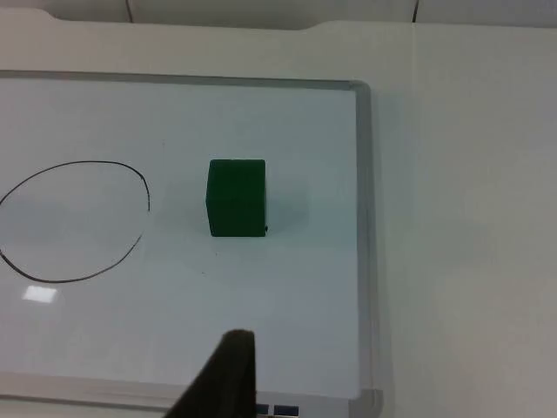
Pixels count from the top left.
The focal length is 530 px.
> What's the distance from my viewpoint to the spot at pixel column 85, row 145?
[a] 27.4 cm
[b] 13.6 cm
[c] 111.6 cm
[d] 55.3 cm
d
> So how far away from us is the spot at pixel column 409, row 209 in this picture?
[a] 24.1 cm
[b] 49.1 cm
b
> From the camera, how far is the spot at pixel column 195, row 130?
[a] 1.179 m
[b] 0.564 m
b
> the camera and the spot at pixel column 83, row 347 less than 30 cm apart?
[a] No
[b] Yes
a
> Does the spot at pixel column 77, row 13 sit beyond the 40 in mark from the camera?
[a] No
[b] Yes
a
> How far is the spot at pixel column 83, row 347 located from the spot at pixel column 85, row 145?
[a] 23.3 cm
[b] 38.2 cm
a
